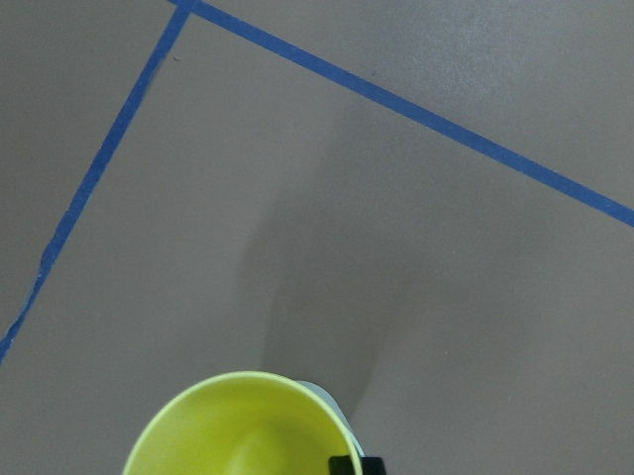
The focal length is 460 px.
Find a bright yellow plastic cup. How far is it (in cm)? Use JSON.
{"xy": [245, 423], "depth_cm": 20.5}
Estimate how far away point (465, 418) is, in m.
0.29
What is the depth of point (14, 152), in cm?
30.2
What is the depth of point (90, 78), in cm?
30.4
